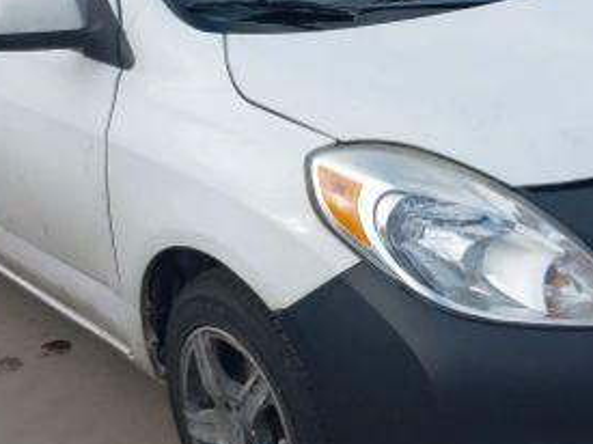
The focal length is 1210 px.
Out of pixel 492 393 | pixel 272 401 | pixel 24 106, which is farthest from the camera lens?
pixel 24 106

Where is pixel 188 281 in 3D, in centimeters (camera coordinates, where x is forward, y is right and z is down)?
(269, -24, 13)

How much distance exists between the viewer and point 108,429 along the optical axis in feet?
11.2

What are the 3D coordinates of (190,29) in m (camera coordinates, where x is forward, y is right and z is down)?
(2.72, -0.24, -0.44)

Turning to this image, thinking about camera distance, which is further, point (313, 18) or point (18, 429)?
point (18, 429)

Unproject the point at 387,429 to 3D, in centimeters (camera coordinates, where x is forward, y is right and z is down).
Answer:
(215, 16, 37)

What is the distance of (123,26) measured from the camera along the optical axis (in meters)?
2.83

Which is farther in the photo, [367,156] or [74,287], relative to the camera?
[74,287]

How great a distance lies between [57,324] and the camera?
4.12 m

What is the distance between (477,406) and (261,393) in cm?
60

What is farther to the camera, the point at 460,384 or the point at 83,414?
the point at 83,414

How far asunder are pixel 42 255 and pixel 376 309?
56.8 inches

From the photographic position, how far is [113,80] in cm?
283

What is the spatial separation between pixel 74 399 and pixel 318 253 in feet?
5.32

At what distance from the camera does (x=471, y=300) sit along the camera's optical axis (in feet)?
6.94

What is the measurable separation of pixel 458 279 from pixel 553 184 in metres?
0.24

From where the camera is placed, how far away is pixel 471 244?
2145 mm

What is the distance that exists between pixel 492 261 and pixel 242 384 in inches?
29.2

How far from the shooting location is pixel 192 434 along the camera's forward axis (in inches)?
111

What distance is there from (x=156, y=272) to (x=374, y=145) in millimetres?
724

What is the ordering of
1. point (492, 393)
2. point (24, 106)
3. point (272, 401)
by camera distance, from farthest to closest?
point (24, 106)
point (272, 401)
point (492, 393)

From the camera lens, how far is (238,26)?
8.99 ft

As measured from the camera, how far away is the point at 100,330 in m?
3.14
